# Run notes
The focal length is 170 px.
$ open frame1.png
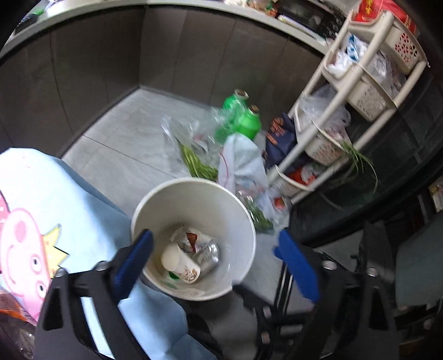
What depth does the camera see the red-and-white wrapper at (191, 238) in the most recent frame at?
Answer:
Close to 0.441m.
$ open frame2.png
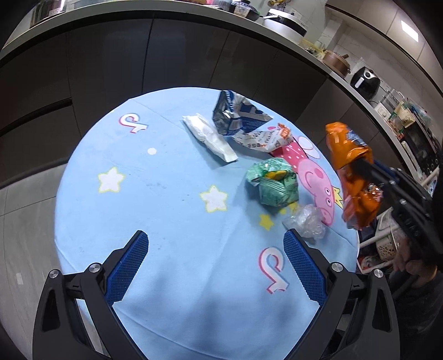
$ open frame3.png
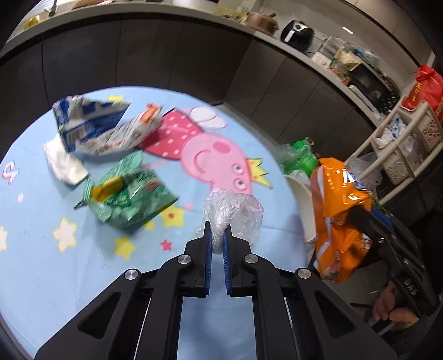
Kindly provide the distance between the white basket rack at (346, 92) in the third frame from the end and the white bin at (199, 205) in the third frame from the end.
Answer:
Close to 0.550m.
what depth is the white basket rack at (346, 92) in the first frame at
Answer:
Roughly 0.350m from the viewpoint.
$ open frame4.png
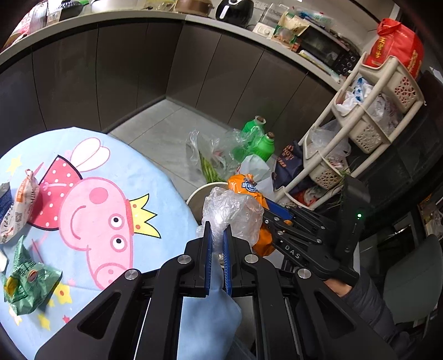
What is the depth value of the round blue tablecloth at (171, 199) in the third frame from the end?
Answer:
Looks like 0.200m.
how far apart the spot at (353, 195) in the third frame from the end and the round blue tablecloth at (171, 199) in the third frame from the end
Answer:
0.216m or so.
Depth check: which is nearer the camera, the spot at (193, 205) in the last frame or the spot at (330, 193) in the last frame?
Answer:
The spot at (193, 205) in the last frame sits closer.
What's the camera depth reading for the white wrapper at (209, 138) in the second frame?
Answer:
Estimated at 0.262m.
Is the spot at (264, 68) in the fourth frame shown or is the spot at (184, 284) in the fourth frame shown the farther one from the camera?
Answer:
Farther: the spot at (264, 68) in the fourth frame shown
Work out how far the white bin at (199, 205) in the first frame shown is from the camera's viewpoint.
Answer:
Its depth is about 0.357m.
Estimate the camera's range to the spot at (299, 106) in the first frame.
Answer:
It's 0.678m away.
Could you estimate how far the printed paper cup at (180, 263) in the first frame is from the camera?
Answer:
About 0.311m.
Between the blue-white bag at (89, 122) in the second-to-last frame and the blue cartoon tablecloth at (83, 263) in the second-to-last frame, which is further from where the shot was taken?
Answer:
The blue-white bag, it's more distant.
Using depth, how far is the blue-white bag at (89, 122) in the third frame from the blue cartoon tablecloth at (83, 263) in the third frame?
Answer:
My estimate is 0.180m.
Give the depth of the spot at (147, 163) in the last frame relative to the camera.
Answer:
The spot at (147, 163) in the last frame sits about 0.246m away.
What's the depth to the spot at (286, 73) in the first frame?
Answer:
The camera is 0.768m from the spot at (286, 73) in the first frame.
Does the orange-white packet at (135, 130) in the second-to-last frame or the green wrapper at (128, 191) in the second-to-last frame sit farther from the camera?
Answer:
The orange-white packet.
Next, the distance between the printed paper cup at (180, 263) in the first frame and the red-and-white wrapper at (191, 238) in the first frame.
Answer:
That's roughly 0.131m.
